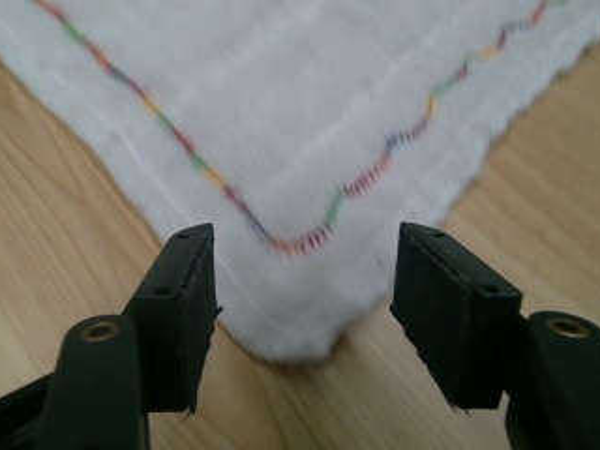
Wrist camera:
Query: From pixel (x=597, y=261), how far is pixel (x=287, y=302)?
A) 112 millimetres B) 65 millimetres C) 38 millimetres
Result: A
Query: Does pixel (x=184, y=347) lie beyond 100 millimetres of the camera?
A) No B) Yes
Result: A
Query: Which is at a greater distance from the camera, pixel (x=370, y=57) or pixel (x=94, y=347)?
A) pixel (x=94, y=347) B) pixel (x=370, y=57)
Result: B
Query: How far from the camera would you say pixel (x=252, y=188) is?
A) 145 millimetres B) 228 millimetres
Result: A
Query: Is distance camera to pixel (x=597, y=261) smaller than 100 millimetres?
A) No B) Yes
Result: A
